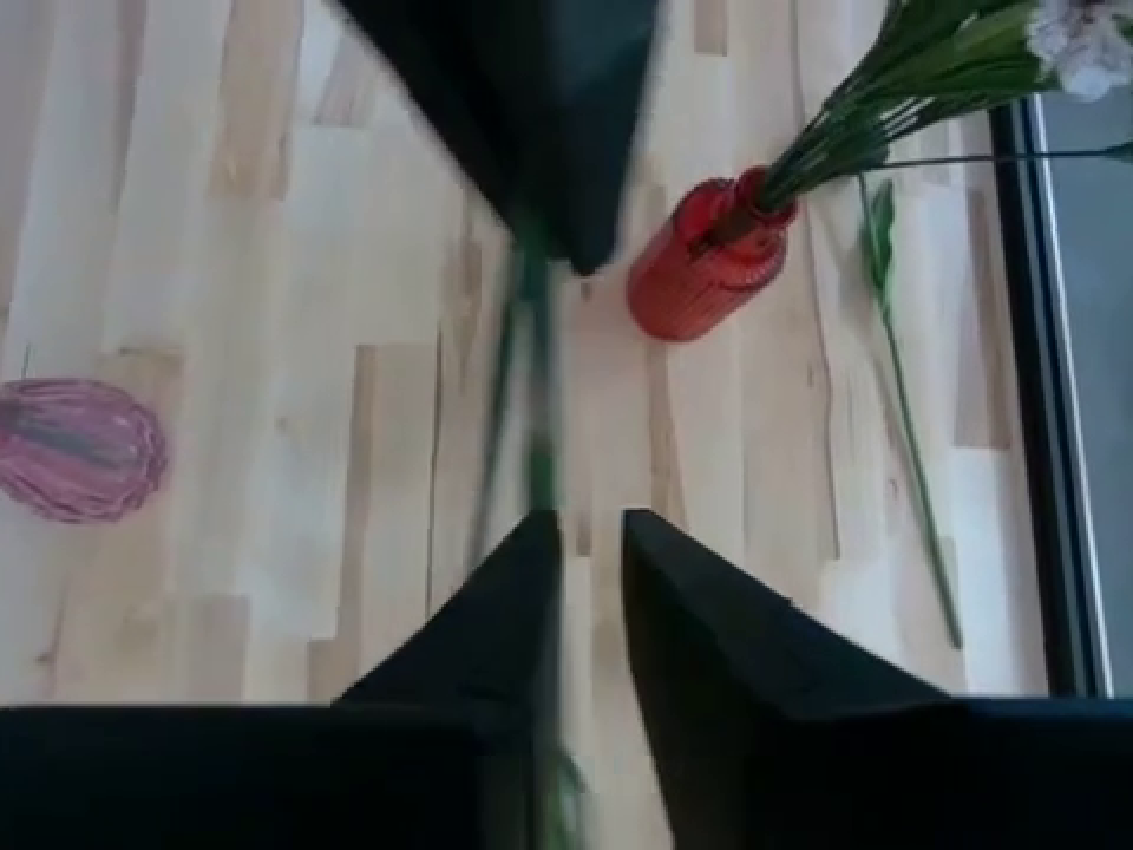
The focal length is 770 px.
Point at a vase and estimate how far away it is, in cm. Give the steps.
Location: (709, 263)
Edges: (671, 217), (750, 296)
Size in the image = sqrt((750 - 671)**2 + (296 - 217)**2) = 112 px
True size ~ 5.4 cm
Depth = focal length * true size / size in the image = 770 * 5.4 / 112 = 37.1 cm
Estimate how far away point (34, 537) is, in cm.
37.4
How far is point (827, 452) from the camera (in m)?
0.448
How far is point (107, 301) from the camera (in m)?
0.400
